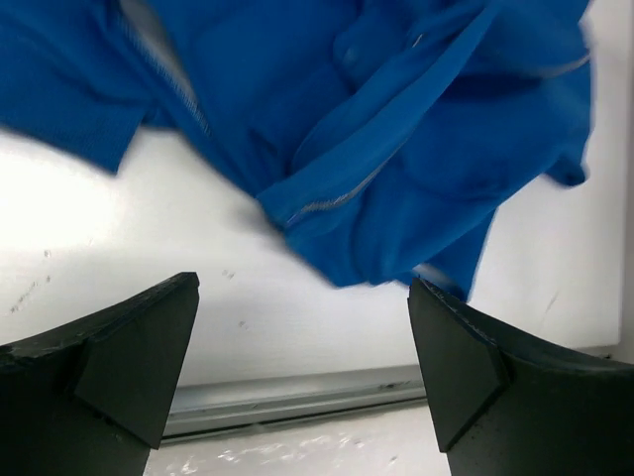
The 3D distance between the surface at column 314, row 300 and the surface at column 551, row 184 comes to 391 mm.
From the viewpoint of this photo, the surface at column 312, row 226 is 292 mm away.
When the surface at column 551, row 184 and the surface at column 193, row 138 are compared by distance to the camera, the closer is the surface at column 193, row 138.
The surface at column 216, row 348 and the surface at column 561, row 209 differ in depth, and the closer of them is the surface at column 216, row 348.
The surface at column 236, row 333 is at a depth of 289 mm.
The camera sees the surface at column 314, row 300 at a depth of 324 mm.
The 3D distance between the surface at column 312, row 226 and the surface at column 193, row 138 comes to 103 mm.
